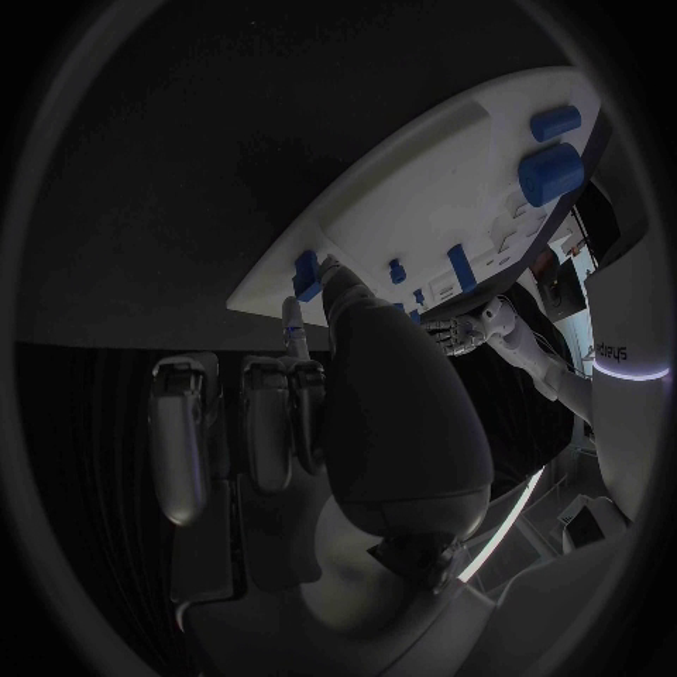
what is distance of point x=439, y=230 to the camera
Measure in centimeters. 12.9cm
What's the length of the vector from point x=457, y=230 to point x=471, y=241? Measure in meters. 0.042m
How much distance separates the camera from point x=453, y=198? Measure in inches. 3.9in
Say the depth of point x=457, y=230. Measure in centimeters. 13.4cm
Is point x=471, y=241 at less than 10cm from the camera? no
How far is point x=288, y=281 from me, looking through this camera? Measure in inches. 6.4in
